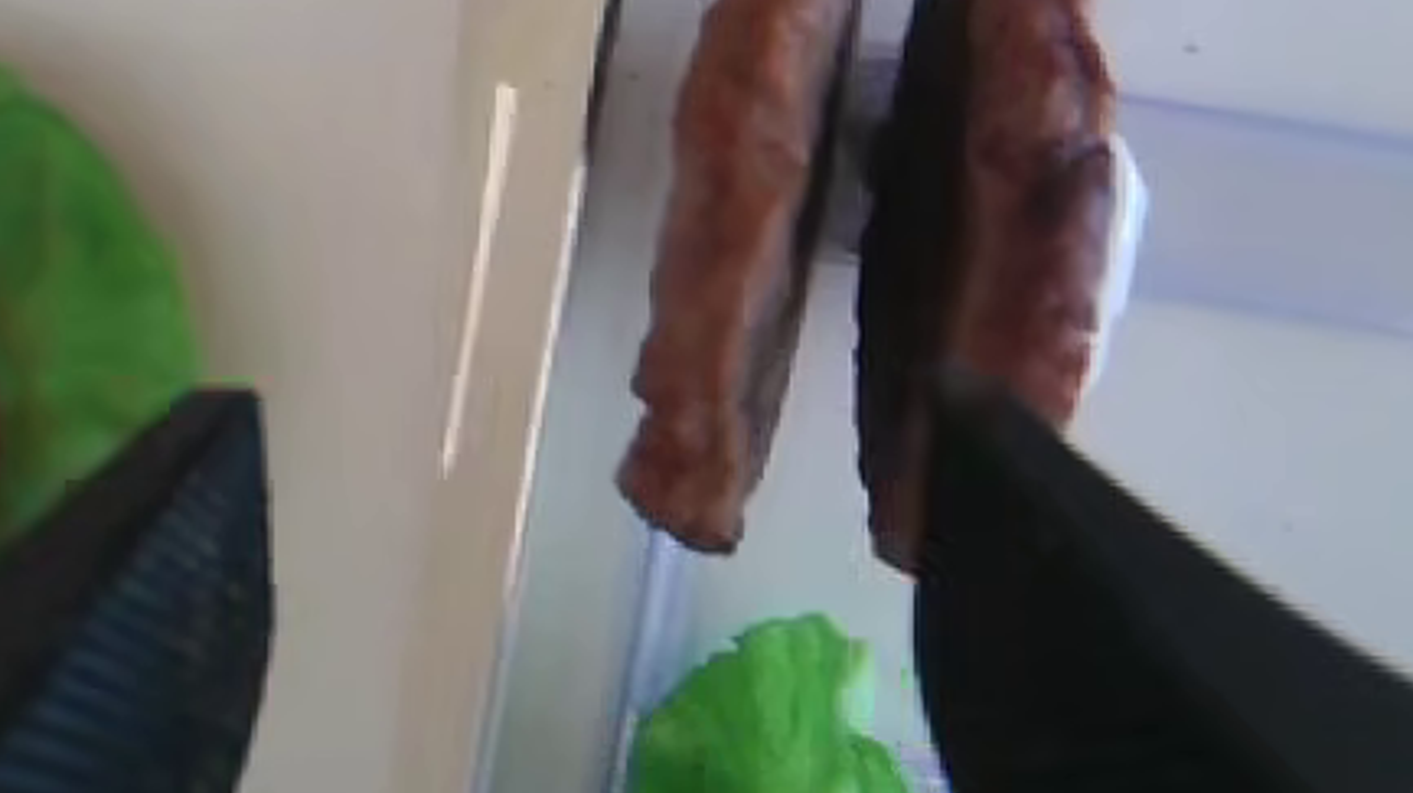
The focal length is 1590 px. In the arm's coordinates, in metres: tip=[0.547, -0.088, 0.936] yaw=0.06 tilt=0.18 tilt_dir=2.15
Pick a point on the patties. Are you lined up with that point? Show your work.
Patties: at (742, 203)
Going straight down, the gripper lands at: (638, 269)
Gap right in the image ~ 0.012 m
Gap up in the image ~ 0.009 m
Image right, in the arm's axes = (cos(yaw), sin(yaw)) = (cos(0.06), sin(0.06)) = (0.998, 0.060)
Image up, in the arm's axes = (-sin(yaw), cos(yaw)) = (-0.060, 0.998)
Move = gap right * image right + gap up * image up = 0.012 * (0.998, 0.060) + 0.009 * (-0.060, 0.998) = (0.011, 0.010) m
Goal = tip + move = (0.547, -0.088) + (0.011, 0.010) = (0.558, -0.078) m
Length of the move = sqrt(0.011**2 + 0.010**2) = 0.015 m
Lined up (within 0.02 m)? 0.015 < 0.02, so yes
